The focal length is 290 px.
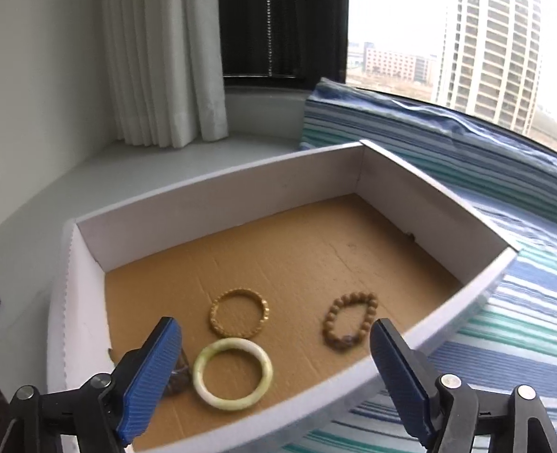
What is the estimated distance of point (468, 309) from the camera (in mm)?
224

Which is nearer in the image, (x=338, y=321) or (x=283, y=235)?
(x=338, y=321)

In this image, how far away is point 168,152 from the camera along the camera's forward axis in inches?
26.46

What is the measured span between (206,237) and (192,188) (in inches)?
3.27

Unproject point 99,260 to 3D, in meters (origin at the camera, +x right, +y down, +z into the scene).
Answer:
(-0.243, 0.043, 0.338)

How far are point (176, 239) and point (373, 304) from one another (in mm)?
272

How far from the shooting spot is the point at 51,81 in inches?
20.03

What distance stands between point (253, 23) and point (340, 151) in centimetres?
53.3

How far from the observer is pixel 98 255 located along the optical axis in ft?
1.095

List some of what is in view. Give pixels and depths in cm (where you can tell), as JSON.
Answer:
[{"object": "brown wooden bead bracelet", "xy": [350, 319]}, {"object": "gold beaded bracelet", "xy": [239, 313]}, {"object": "shallow white cardboard box", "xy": [432, 197], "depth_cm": 35.0}, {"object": "folded striped pillow", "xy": [418, 122], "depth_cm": 54.2}, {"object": "pale jade bangle", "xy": [233, 374]}]

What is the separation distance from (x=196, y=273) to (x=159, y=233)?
0.076 metres

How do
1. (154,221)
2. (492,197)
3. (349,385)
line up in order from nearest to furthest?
(349,385) < (154,221) < (492,197)

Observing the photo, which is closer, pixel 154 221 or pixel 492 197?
pixel 154 221

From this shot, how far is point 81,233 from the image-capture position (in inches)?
11.98

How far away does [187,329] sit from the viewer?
28.9 centimetres

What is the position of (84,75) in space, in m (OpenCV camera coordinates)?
(-0.535, -0.431, 0.596)

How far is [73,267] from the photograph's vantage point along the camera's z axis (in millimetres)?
245

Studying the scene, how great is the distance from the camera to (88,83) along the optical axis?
0.617 metres
